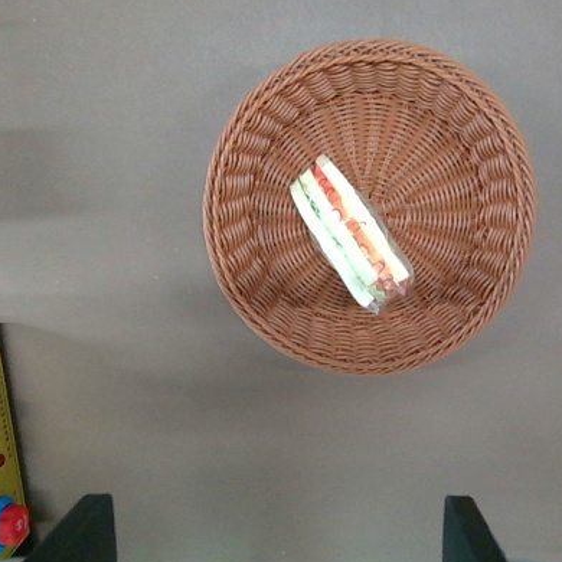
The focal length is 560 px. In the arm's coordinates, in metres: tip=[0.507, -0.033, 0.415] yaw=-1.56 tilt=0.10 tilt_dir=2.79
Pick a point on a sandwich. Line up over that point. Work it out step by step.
Sandwich: at (350, 234)
Going straight down, the gripper lands at: (325, 271)
Error right in the image ~ 0.024 m
Error up in the image ~ 0.045 m
Image right, in the arm's axes = (cos(yaw), sin(yaw)) = (cos(-1.56), sin(-1.56)) = (0.011, -1.000)
Image up, in the arm's axes = (-sin(yaw), cos(yaw)) = (1.000, 0.011)
Move = error right * image right + error up * image up = 0.024 * (0.011, -1.000) + 0.045 * (1.000, 0.011) = (0.045, -0.024) m
Goal = tip + move = (0.507, -0.033) + (0.045, -0.024) = (0.552, -0.057) m
Distance to move = sqrt(0.045**2 + (-0.024)**2) = 0.051 m
Lined up already (within 0.02 m)? 0.051 >= 0.02, so no
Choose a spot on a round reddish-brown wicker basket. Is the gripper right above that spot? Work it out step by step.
Round reddish-brown wicker basket: at (451, 128)
Going straight down, the gripper lands at: (325, 271)
Error right in the image ~ 0.118 m
Error up in the image ~ 0.131 m
Image right, in the arm's axes = (cos(yaw), sin(yaw)) = (cos(-1.56), sin(-1.56)) = (0.011, -1.000)
Image up, in the arm's axes = (-sin(yaw), cos(yaw)) = (1.000, 0.011)
Move = error right * image right + error up * image up = 0.118 * (0.011, -1.000) + 0.131 * (1.000, 0.011) = (0.132, -0.117) m
Goal = tip + move = (0.507, -0.033) + (0.132, -0.117) = (0.639, -0.150) m
Distance to move = sqrt(0.132**2 + (-0.117)**2) = 0.176 m
Lined up (within 0.02 m)? 0.176 >= 0.02, so no
